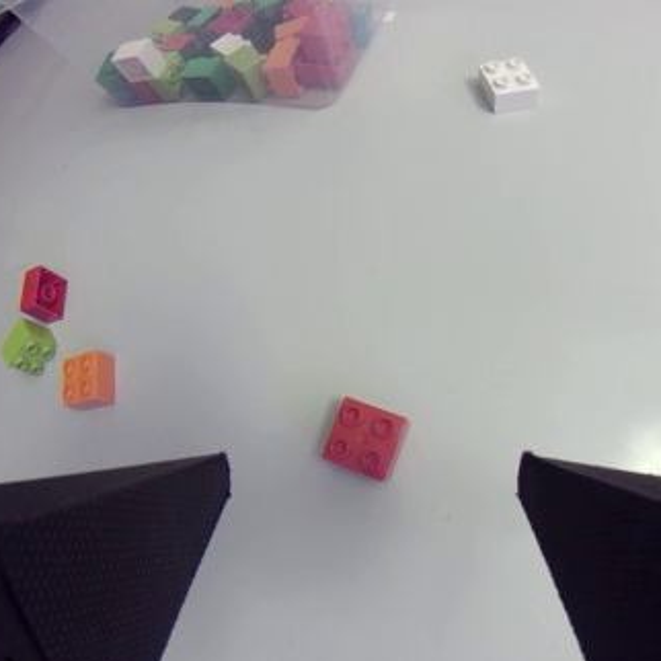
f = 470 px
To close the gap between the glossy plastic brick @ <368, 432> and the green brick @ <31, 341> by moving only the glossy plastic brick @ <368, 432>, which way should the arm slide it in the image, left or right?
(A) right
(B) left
B
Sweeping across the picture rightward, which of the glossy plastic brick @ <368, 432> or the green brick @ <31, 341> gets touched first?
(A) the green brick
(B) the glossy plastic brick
A
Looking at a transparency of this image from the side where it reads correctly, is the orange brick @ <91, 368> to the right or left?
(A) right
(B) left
B
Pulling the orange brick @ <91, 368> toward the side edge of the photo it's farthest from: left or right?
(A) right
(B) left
A
